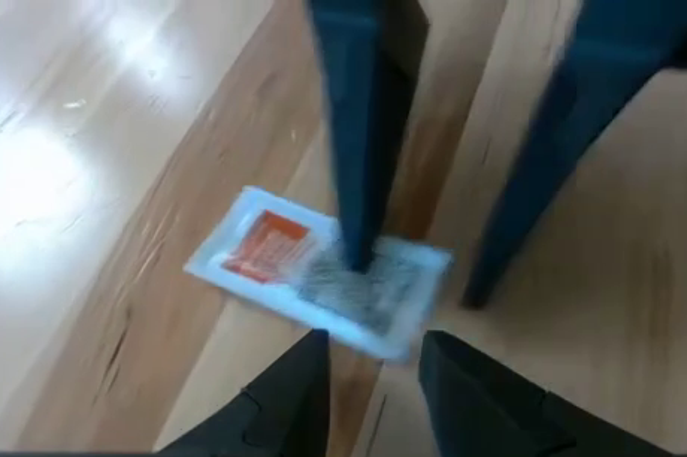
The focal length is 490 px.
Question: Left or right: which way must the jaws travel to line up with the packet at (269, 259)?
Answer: left

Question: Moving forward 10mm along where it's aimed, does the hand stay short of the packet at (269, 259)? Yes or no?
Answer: yes

